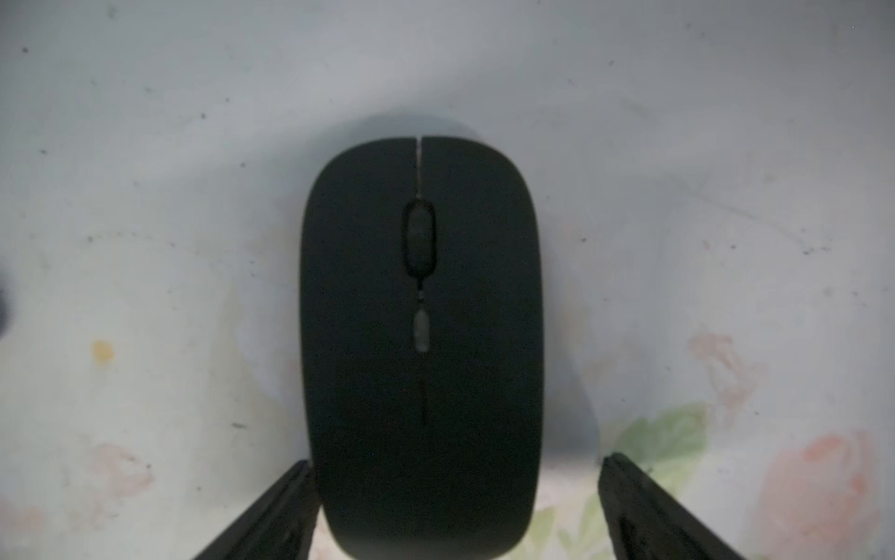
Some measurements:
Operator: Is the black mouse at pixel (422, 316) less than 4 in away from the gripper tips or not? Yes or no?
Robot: yes
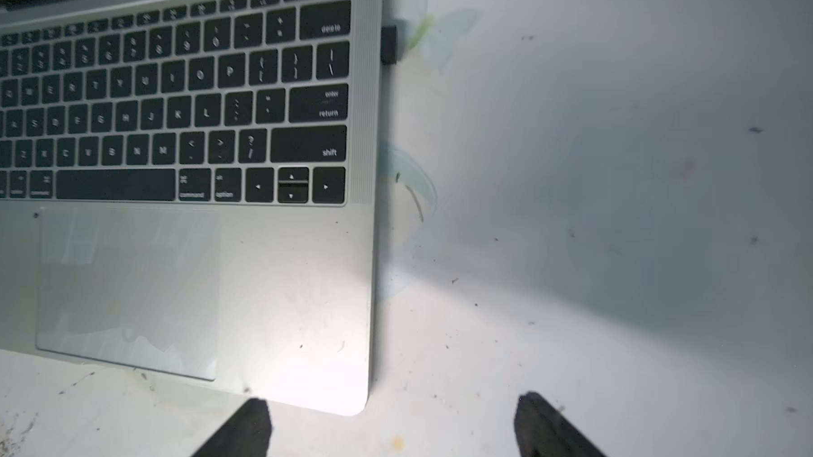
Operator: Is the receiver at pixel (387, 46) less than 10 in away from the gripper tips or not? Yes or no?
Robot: yes
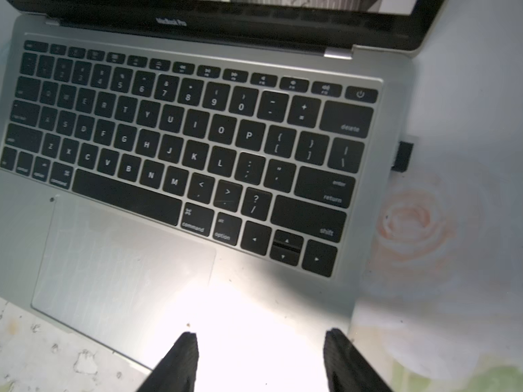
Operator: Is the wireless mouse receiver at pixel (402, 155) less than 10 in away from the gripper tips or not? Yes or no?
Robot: yes
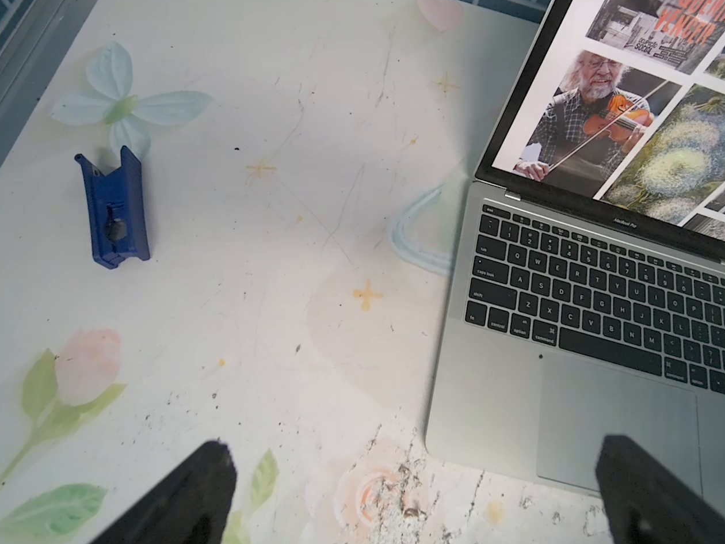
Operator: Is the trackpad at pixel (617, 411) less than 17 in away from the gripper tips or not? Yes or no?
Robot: yes
